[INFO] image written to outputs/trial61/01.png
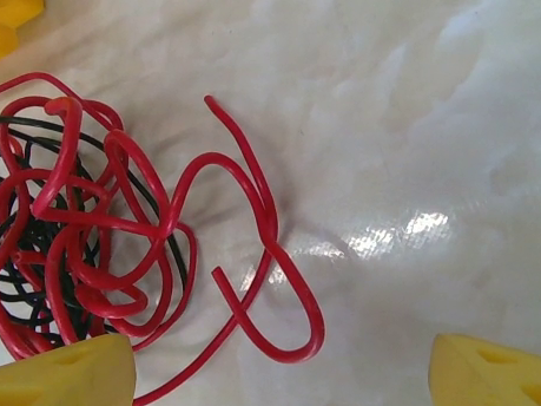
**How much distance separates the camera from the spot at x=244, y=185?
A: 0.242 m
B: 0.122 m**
B: 0.122 m

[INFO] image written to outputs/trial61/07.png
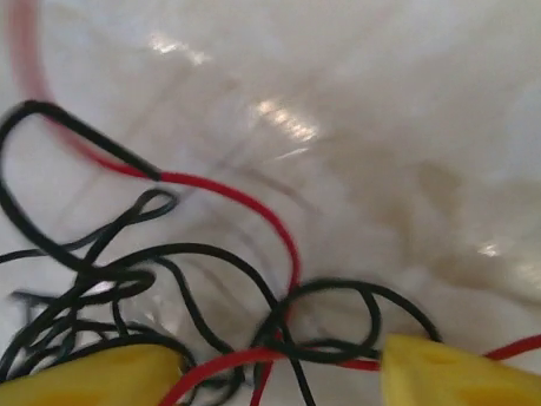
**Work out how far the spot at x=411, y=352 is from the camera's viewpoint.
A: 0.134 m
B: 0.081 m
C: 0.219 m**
B: 0.081 m

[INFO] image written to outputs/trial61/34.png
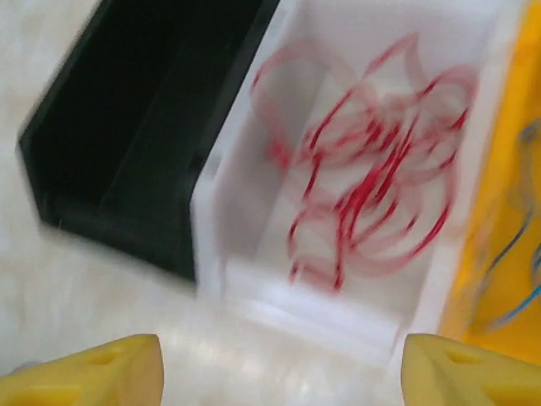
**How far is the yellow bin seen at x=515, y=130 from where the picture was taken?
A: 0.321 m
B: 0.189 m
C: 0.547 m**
B: 0.189 m

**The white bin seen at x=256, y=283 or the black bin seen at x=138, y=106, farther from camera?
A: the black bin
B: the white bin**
A: the black bin

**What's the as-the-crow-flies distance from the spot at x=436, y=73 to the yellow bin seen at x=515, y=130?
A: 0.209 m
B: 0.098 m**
B: 0.098 m

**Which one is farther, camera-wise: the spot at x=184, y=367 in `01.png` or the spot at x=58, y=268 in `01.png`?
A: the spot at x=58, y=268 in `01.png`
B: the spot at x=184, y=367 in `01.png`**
B: the spot at x=184, y=367 in `01.png`

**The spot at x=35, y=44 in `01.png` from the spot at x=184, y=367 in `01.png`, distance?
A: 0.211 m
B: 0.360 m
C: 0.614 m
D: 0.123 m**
D: 0.123 m

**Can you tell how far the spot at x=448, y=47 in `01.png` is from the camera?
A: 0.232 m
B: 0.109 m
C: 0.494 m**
B: 0.109 m

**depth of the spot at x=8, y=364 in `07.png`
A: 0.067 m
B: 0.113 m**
B: 0.113 m

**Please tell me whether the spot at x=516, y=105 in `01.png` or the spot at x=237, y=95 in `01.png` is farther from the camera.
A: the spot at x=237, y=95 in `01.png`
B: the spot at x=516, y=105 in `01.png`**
A: the spot at x=237, y=95 in `01.png`

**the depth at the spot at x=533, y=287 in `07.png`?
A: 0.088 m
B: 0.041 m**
A: 0.088 m

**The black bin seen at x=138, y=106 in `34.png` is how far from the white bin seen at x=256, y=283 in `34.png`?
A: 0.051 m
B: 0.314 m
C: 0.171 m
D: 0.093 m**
C: 0.171 m

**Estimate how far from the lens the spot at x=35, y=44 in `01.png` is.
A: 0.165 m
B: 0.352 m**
A: 0.165 m

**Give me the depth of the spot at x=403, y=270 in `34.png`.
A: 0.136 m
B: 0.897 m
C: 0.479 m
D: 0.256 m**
D: 0.256 m

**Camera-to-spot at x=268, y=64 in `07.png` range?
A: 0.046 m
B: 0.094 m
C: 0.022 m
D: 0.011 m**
B: 0.094 m

